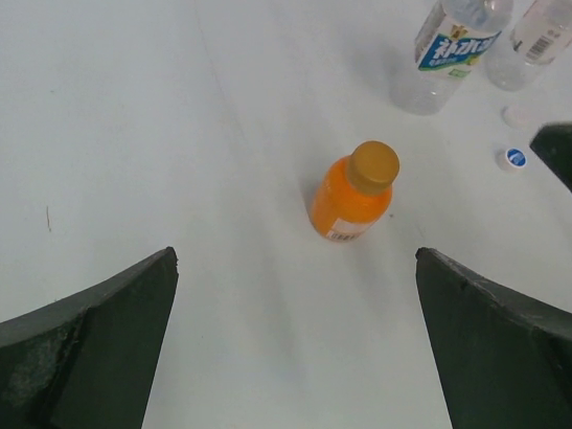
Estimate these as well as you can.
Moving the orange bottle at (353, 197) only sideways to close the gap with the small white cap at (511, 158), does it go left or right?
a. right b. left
a. right
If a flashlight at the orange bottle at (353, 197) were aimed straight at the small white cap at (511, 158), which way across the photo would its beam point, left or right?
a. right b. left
a. right
